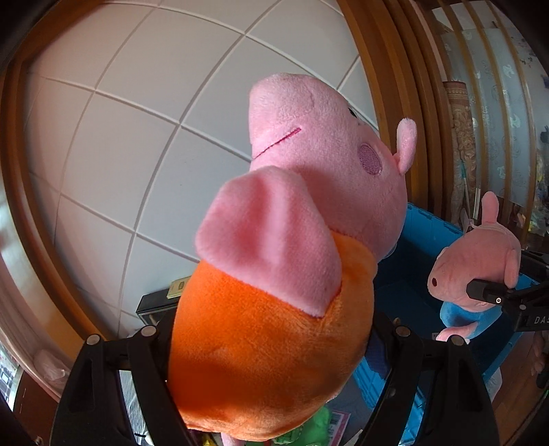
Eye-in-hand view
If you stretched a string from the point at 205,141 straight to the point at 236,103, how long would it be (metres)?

About 0.167 metres

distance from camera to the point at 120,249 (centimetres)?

About 66.8 centimetres

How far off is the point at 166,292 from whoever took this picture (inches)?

About 28.5 inches

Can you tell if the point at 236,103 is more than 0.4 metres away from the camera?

Yes

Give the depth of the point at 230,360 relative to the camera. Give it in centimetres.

About 6.3 centimetres

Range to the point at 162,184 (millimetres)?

About 644 millimetres

